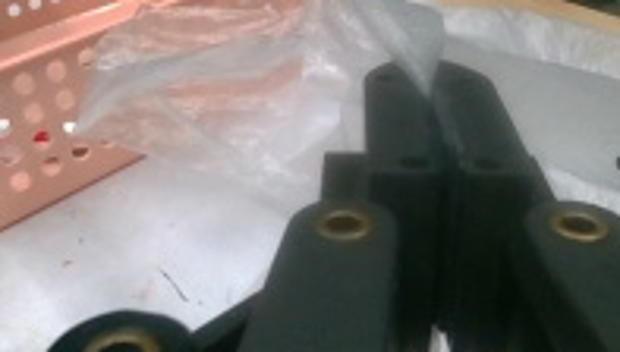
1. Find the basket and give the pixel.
(14, 111)
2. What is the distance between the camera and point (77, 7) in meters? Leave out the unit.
0.514
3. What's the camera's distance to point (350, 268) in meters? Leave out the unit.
0.066
